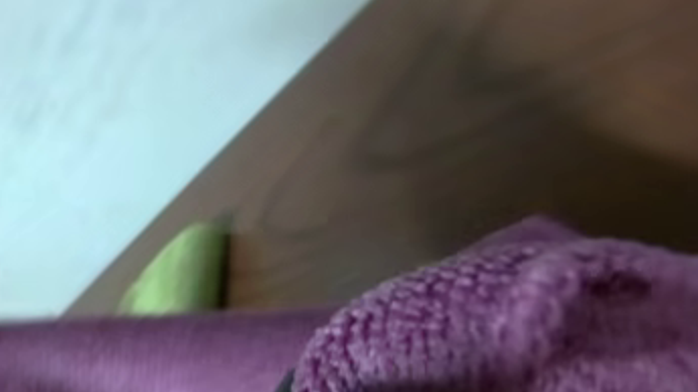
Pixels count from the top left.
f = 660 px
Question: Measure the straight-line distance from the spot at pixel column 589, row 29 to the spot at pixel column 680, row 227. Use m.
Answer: approx 0.092 m

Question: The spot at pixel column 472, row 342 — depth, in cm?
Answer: It's about 8.3 cm away.

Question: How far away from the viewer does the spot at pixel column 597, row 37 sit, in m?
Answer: The camera is 0.265 m from the spot at pixel column 597, row 37.

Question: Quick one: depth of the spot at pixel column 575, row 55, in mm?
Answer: 271 mm.

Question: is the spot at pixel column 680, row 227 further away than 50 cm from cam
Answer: nope

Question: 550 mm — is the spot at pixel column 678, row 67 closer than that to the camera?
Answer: yep

